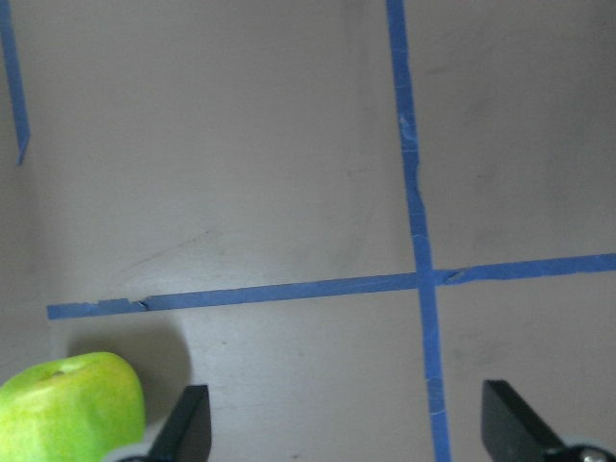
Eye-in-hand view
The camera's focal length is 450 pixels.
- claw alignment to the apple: Left by 137 mm, down by 44 mm.
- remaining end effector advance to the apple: 70 mm.
